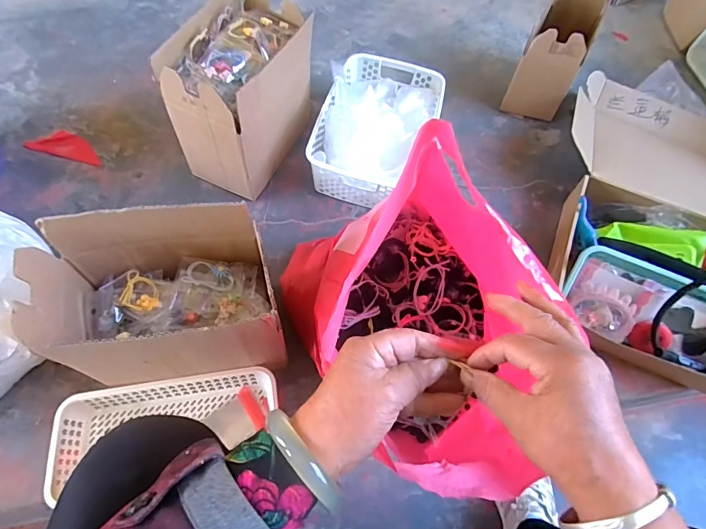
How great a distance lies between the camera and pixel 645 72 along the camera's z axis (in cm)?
99.0

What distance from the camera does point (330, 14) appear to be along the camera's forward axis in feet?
3.377

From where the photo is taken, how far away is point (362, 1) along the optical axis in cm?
107.5

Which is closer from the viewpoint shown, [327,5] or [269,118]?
[269,118]

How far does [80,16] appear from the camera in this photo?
97.2 centimetres

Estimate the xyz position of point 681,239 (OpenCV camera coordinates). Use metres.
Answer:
(0.513, -0.039, 0.668)

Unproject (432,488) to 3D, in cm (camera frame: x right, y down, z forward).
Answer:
(6.9, 19.5, 37.3)

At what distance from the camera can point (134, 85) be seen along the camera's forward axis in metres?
0.864

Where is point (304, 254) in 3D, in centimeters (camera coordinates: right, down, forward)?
(-7.6, -1.6, 67.1)

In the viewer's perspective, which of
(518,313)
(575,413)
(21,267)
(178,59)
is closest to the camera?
(575,413)

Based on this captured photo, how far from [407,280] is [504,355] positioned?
0.282 metres

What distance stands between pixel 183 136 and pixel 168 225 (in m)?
0.239

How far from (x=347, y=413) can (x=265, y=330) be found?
21.3 cm

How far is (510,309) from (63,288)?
48.2 centimetres

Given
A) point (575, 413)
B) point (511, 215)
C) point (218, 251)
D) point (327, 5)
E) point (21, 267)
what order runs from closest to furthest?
point (575, 413) < point (21, 267) < point (218, 251) < point (511, 215) < point (327, 5)

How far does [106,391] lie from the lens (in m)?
0.538

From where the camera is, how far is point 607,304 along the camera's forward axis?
605 mm

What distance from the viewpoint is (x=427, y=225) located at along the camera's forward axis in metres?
0.626

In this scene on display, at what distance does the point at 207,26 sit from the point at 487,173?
545mm

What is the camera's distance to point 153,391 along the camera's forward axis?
56.4 centimetres

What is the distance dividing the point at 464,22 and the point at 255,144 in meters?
0.723

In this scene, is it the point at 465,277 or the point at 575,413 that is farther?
the point at 465,277
